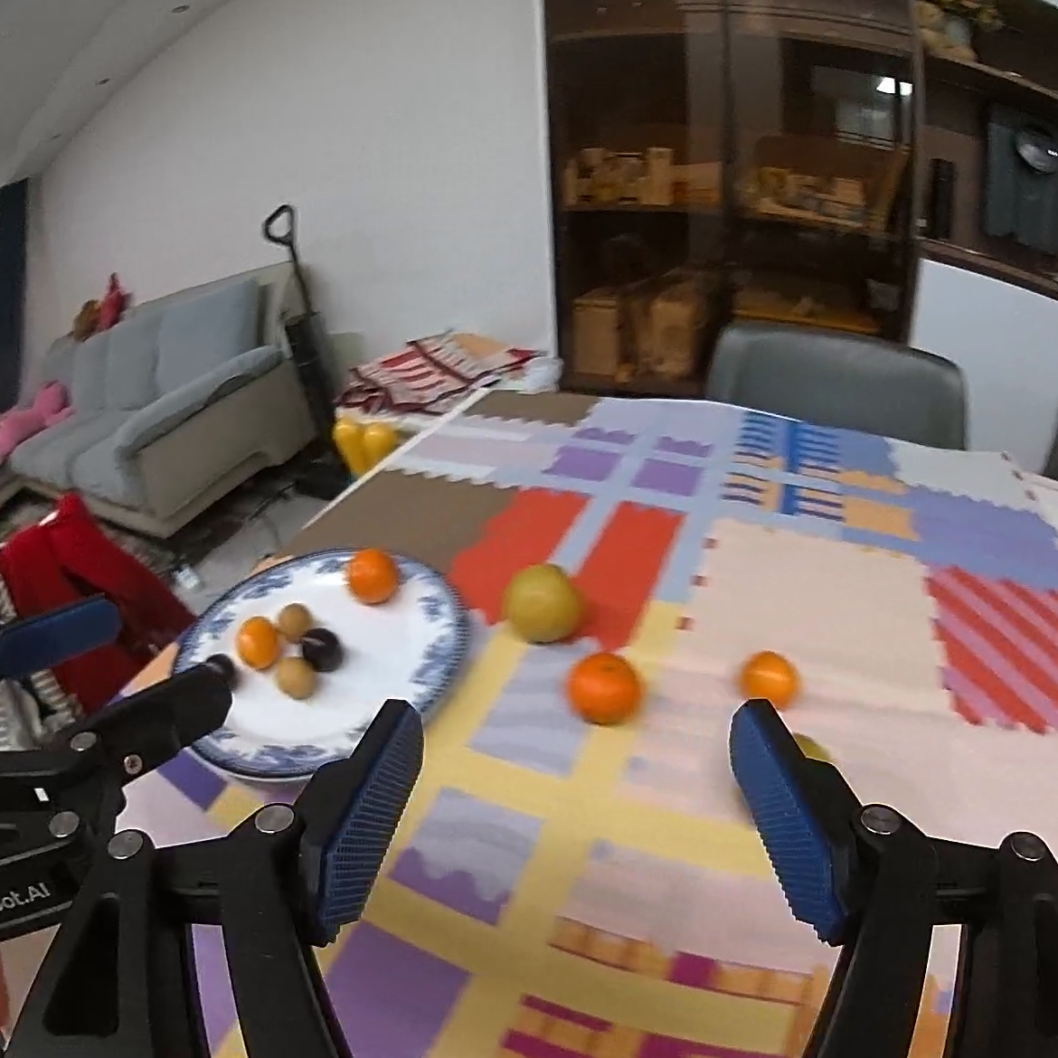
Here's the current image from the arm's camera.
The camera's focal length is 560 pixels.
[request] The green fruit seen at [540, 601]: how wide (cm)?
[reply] 4.7 centimetres.
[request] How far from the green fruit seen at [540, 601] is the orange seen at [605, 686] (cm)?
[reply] 7.1 centimetres.
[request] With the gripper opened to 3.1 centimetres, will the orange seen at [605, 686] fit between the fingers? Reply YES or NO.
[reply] NO.
